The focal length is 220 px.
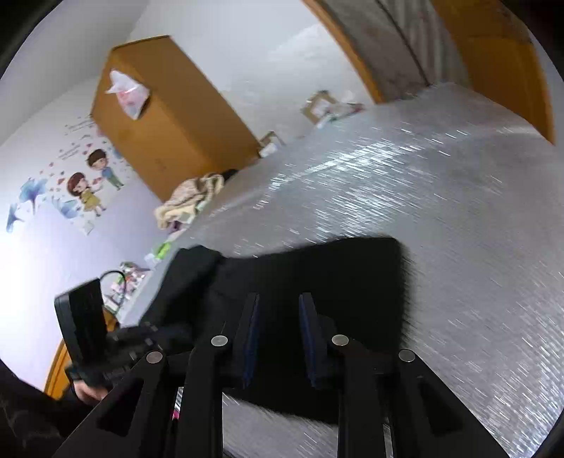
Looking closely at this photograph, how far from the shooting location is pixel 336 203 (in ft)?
0.917

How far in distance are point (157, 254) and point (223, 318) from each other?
3.826 ft

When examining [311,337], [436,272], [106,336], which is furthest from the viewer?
[106,336]

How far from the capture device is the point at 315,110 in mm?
1179

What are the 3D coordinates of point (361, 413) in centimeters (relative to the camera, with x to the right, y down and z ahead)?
(2.2, 4.7, 4.3)

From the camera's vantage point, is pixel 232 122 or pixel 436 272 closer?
pixel 436 272

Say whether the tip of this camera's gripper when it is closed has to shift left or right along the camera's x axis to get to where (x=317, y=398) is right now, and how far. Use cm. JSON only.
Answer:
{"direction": "right", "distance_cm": 2.4}

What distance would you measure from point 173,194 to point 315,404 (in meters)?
1.401

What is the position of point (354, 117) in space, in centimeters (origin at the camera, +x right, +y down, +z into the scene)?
(20.9, -35.8, 52.5)

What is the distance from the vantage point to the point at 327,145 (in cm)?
47.0

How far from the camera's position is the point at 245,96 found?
4.473 ft

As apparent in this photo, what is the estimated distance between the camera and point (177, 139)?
1.162 m

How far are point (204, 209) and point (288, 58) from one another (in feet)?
3.827

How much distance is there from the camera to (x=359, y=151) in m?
0.347

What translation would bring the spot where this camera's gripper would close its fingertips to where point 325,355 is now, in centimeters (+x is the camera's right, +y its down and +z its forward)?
(1.5, 0.5, -5.8)

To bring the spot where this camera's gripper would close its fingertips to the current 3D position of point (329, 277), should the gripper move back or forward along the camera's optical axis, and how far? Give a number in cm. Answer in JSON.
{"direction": "forward", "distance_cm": 6.9}

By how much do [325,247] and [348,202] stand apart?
7.6 cm

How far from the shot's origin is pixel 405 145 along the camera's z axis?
0.895ft

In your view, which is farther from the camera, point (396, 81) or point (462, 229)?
point (396, 81)

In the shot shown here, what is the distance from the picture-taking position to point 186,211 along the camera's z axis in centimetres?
106.1

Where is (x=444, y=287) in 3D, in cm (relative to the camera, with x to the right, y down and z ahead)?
(11.7, 3.3, 12.2)

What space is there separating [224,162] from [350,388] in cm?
146.9

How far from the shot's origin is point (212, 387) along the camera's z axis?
5.2 centimetres

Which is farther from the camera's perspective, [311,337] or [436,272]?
[436,272]

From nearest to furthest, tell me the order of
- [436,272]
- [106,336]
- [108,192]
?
[436,272]
[106,336]
[108,192]

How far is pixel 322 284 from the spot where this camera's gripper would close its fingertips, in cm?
7.8

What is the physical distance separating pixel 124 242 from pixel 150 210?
38.2 centimetres
